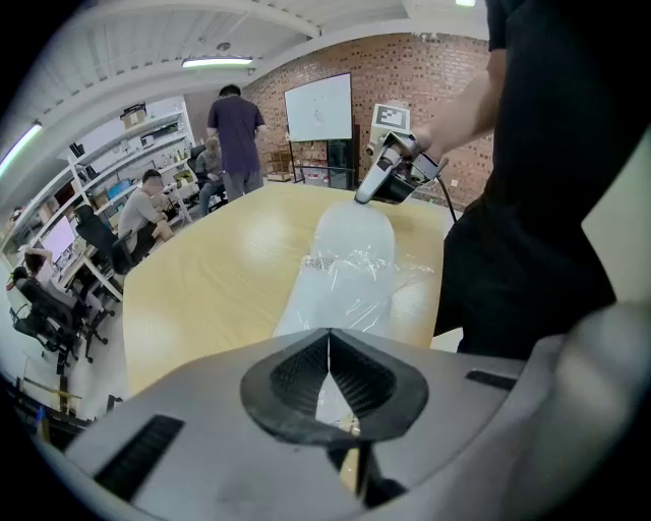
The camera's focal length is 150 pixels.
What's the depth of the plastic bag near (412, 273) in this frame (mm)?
~201mm
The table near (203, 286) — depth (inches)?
~8.0in
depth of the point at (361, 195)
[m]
~0.245m
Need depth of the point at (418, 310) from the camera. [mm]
~158mm
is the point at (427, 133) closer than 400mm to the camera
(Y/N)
Y
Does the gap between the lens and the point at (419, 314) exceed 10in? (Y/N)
N
